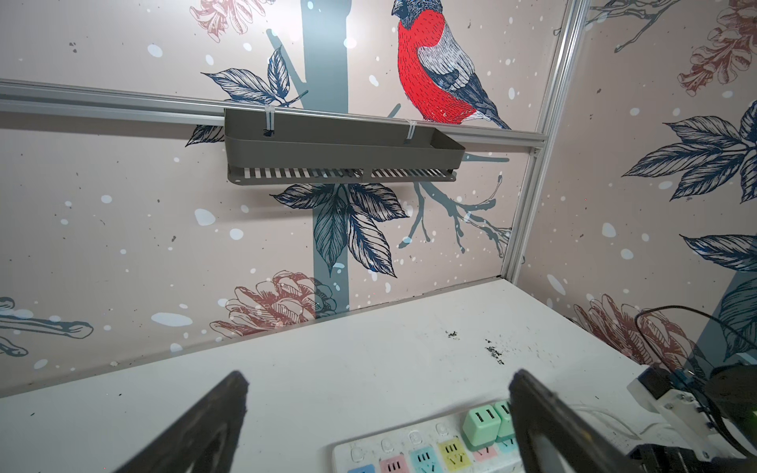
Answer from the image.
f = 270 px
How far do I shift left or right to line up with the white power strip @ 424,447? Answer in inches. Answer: 2.7in to the right.
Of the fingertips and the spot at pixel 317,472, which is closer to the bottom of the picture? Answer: The spot at pixel 317,472 is nearer the bottom of the picture than the fingertips.
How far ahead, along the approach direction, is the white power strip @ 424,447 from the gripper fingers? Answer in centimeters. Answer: The white power strip @ 424,447 is 13.8cm ahead.
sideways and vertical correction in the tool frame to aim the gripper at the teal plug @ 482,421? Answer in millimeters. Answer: You'd move 144mm to the right and 285mm down.
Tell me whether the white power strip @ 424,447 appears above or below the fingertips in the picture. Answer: In the picture, the white power strip @ 424,447 is below the fingertips.
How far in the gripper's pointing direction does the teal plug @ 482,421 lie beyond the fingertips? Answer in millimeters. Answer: The teal plug @ 482,421: 148mm.
